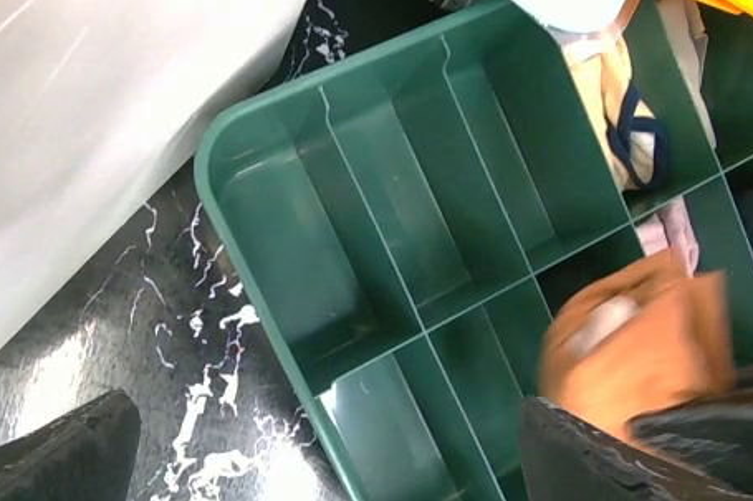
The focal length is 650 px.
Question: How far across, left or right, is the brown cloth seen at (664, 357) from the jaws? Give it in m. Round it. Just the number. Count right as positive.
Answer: +0.12

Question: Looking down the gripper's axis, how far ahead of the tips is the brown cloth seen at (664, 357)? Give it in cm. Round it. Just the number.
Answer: 6

